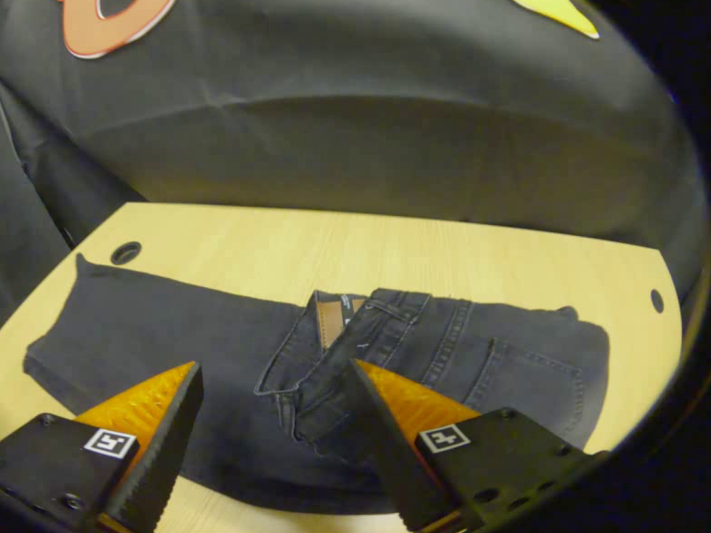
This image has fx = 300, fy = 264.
Q: Depth to the waist at pixel (415, 347), please. Answer in inches. Round it.
A: I'd say 9 inches.
Q: The point at (308, 42) vs the point at (250, 108), which is nearer the lens?
A: The point at (308, 42).
Q: Is the point at (339, 263) nearer to the point the photo was taken from than the point at (222, 192)?
A: yes
Q: Along the viewing direction, how far away is the cuffs at pixel (87, 316) (inches)? Round it.
A: I'd estimate 9 inches.
Q: The point at (425, 428) and the wooden table at pixel (323, 247): which is further from the camera?
A: Farther: the wooden table at pixel (323, 247)
Q: please estimate depth for the point at (467, 329)
Answer in inches. Round it.
A: Looks like 9 inches.
